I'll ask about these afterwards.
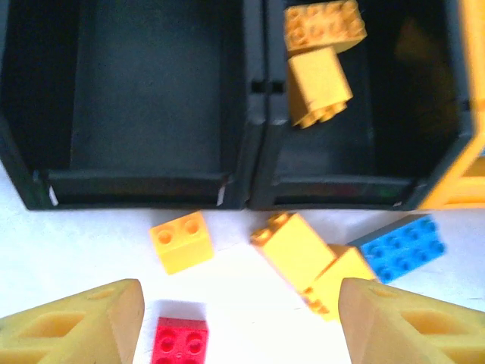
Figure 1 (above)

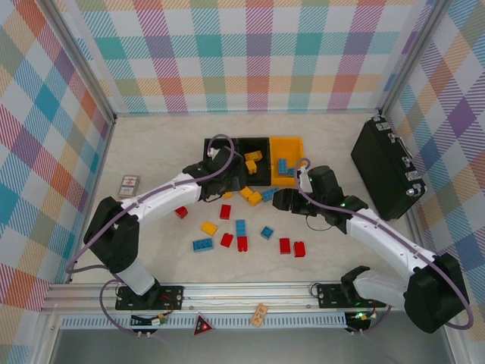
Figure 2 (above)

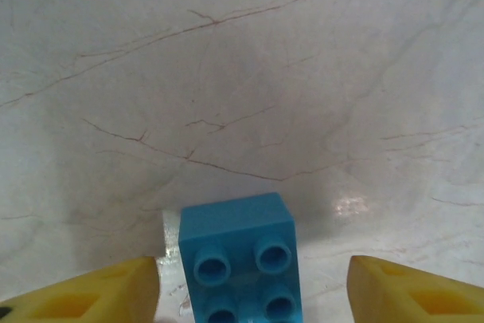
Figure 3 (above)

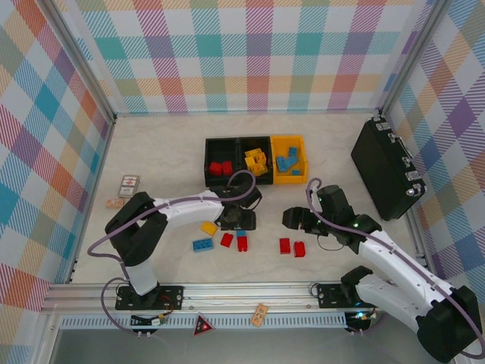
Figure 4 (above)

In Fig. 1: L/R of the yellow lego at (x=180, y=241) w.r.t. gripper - left
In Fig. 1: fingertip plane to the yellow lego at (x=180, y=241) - 7.3 centimetres
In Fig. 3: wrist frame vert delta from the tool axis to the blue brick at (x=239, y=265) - up by 0.8 centimetres
